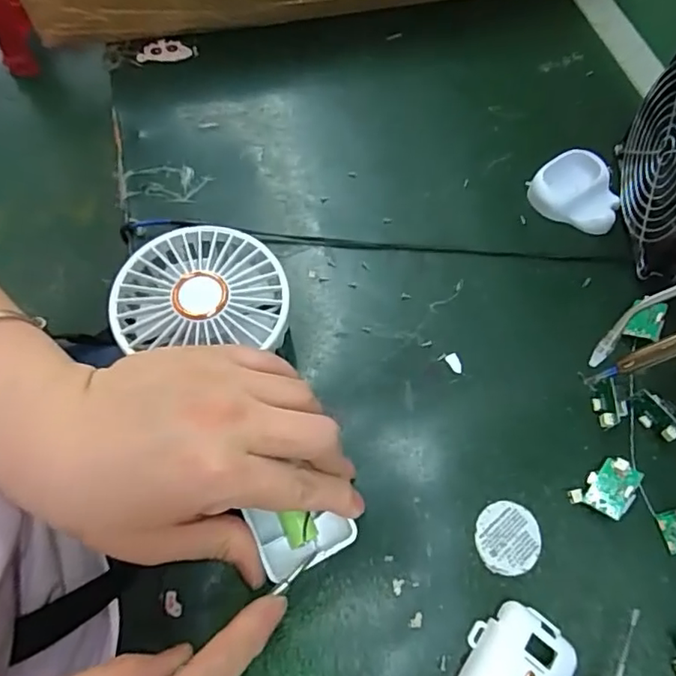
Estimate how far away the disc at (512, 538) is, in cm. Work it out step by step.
Edges: (507, 500), (507, 577)
Real size ≈ 3.9 cm
Apparent size = 577 - 500 = 77 px
Focal length ≈ 560 px
Distance from the camera = focal length · real size / apparent size = 560 · 3.9 / 77 = 28.4 cm
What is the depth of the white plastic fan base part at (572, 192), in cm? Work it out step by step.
Edges: (527, 198), (618, 198)
Real size ≈ 6.5 cm
Apparent size = 618 - 527 = 91 px
Distance from the camera = focal length · real size / apparent size = 560 · 6.5 / 91 = 40.0 cm
